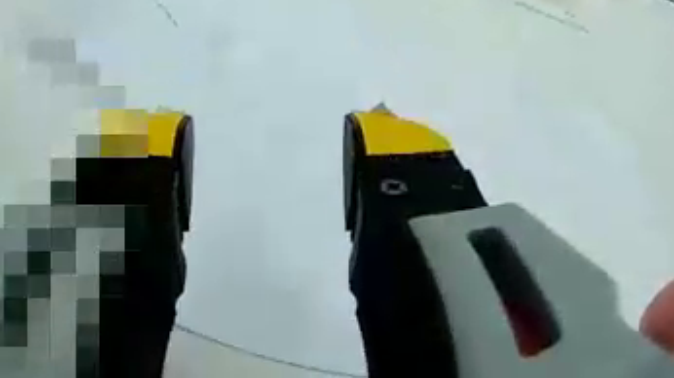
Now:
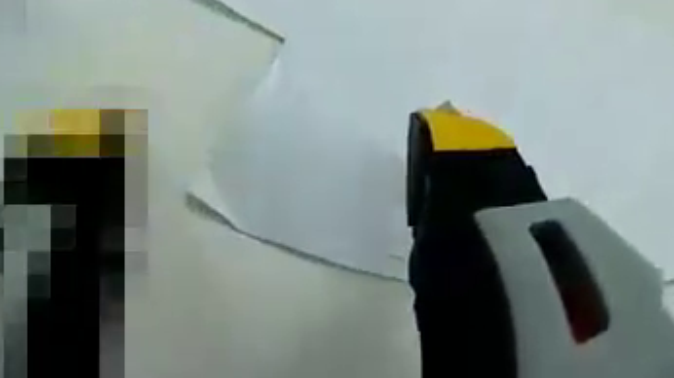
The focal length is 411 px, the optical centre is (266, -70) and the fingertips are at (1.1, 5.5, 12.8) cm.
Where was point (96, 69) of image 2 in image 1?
[23, 162]
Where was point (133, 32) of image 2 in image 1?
[52, 122]
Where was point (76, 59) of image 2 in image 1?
[6, 151]
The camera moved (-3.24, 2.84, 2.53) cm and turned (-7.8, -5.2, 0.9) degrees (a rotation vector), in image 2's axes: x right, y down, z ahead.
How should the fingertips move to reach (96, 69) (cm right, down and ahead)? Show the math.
Match in image 1: (23, 162)
Lens distortion: too large to triangulate
Depth ≈ 14.0 cm
Right of the camera ≈ -6.5 cm
Down from the camera ≈ 5.3 cm
From the fingertips = (right, down, depth) − fingertips = (-6.5, 5.3, 14.0) − (1.1, 5.5, 12.8) = (-7.6, -0.2, 1.2) cm
Between the fingers? no
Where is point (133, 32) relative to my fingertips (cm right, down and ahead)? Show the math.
Match in image 1: (52, 122)
Lens distortion: too large to triangulate
Depth ≈ 16.4 cm
Right of the camera ≈ -5.7 cm
Down from the camera ≈ 4.3 cm
From the fingertips = (right, down, depth) − fingertips = (-5.7, 4.3, 16.4) − (1.1, 5.5, 12.8) = (-6.8, -1.2, 3.6) cm
Between the fingers? no
